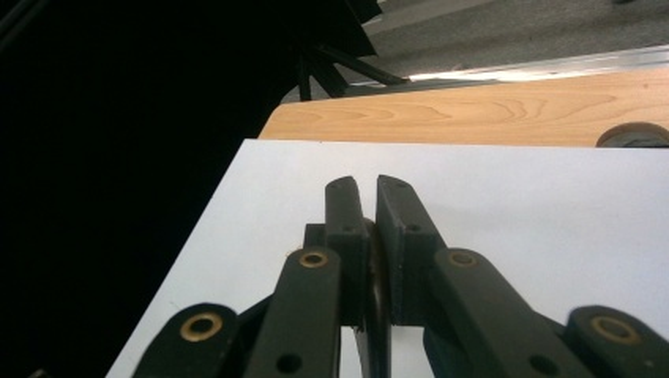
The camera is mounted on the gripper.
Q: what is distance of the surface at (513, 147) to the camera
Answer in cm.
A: 32.8 centimetres
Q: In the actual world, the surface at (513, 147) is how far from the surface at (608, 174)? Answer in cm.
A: 7.9 centimetres
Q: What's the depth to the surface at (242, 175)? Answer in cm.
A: 58.2 centimetres
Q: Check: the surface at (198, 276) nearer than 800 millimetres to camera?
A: yes
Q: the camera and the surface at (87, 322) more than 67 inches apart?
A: no
